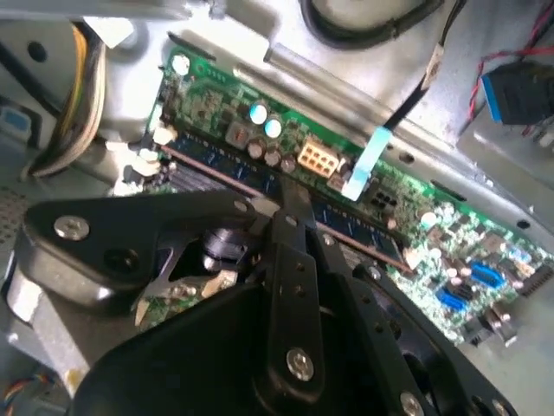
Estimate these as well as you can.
Query: Looking at this photo, would you say the point at (x=220, y=39) is nearer to the camera than the point at (x=112, y=133)?
A: No
B: Yes
Result: B: Yes
Query: At what distance from the camera does the point at (x=293, y=55) appear?
A: 33 centimetres
B: 17 centimetres
Result: B: 17 centimetres
Query: How far away does the point at (x=489, y=296) sit from the point where this was shot?
A: 37 centimetres
B: 13 centimetres
C: 22 centimetres
Result: C: 22 centimetres
Query: Given the point at (x=469, y=310) and the point at (x=302, y=29), return the one farther from the camera.
A: the point at (x=469, y=310)
B: the point at (x=302, y=29)
Result: A: the point at (x=469, y=310)
Query: Please report the distance between the lens and the point at (x=164, y=239).
A: 5 centimetres
B: 9 centimetres
Result: B: 9 centimetres
